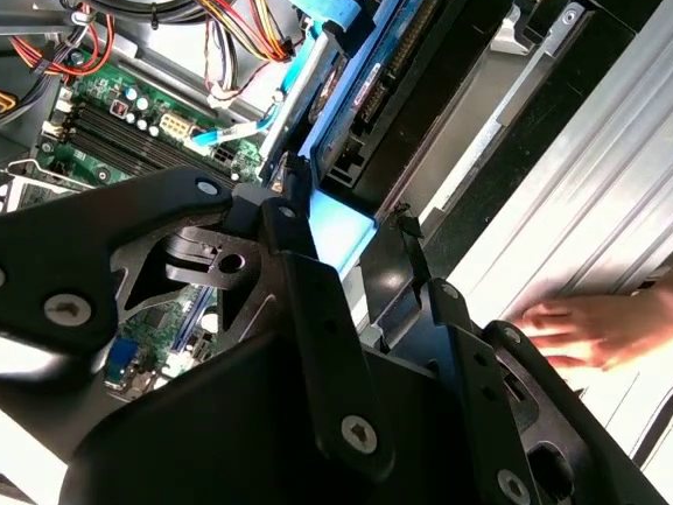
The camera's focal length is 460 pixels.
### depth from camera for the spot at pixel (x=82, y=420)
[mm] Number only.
62

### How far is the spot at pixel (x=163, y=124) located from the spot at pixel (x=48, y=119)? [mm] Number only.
84

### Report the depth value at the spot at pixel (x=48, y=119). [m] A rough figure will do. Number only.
0.32

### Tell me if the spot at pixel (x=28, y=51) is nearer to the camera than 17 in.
yes

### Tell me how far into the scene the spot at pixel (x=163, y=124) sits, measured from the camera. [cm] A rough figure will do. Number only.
33

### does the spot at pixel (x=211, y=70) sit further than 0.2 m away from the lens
yes

